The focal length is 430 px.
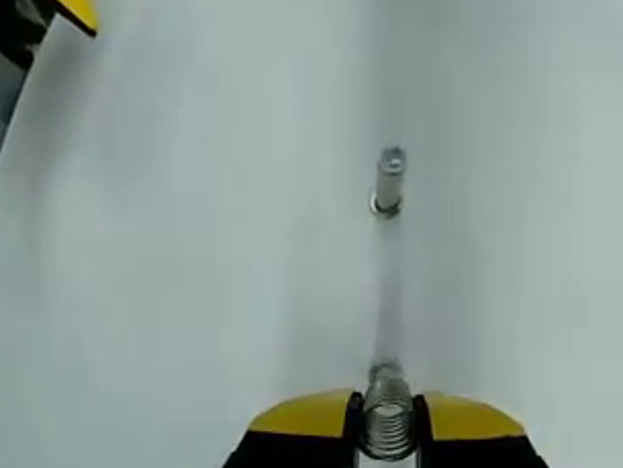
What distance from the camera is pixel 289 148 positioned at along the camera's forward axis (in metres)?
0.235

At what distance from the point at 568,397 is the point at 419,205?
0.430ft

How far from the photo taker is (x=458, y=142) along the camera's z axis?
22.4cm

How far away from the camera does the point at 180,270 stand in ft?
0.741

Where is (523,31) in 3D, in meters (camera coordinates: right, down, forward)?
(0.137, -0.134, 0.238)

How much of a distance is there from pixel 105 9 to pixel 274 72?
0.174 m

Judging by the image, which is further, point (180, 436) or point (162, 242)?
point (162, 242)

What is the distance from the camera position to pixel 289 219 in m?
0.225

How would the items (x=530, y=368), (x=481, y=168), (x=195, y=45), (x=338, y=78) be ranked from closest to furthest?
(x=530, y=368), (x=481, y=168), (x=338, y=78), (x=195, y=45)

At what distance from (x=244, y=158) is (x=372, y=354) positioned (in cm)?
12.5

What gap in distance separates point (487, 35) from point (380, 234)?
0.150m

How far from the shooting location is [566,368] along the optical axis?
0.188 metres

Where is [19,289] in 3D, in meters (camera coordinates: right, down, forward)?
(-0.195, 0.039, 0.237)

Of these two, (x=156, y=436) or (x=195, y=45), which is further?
(x=195, y=45)

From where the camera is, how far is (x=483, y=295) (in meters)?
0.203

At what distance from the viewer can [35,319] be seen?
0.755ft

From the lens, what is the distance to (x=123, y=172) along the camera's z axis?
0.246 meters

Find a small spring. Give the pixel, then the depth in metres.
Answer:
[387,428], 0.112 metres
